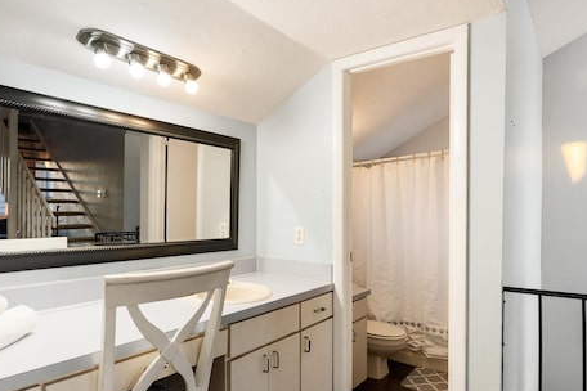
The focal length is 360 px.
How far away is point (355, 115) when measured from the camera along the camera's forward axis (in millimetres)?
2975

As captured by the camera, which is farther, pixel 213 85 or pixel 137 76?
pixel 213 85

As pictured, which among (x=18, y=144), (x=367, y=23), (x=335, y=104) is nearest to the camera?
(x=18, y=144)

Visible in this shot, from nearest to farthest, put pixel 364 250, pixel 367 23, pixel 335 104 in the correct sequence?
pixel 367 23, pixel 335 104, pixel 364 250

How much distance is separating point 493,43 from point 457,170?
0.58 meters

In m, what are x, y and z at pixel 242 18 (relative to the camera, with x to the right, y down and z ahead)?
(-0.24, -0.80, 1.73)

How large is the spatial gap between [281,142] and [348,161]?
491 millimetres

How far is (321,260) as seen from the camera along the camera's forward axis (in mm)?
2196

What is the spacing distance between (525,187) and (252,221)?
1.70m

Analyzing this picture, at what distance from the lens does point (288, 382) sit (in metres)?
1.74

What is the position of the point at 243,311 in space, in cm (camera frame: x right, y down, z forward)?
(-22, 50, 151)

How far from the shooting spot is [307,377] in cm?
187

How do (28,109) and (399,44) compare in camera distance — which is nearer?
(28,109)

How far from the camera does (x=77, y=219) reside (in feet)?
5.18

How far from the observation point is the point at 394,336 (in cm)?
272

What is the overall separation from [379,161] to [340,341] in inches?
71.1

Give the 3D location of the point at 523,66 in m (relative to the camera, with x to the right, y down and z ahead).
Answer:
(1.28, -0.71, 2.19)

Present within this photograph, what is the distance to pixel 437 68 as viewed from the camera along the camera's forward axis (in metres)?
2.67

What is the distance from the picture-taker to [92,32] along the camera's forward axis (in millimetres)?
1455

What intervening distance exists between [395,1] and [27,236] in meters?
1.82

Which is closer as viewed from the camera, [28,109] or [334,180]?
[28,109]

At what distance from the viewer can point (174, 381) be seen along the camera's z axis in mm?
1468

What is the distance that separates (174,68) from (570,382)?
11.4 feet
